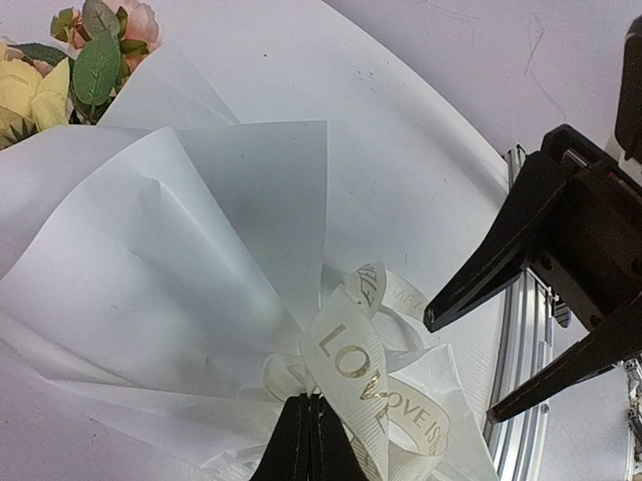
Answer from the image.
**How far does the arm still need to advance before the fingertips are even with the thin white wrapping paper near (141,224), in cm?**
2.1 centimeters

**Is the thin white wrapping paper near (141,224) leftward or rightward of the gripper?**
left

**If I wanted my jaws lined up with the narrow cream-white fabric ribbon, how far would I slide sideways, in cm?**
right by 0.7 centimeters

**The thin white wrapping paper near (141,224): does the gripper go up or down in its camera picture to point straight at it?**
up

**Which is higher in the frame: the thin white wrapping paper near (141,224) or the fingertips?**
the thin white wrapping paper near (141,224)

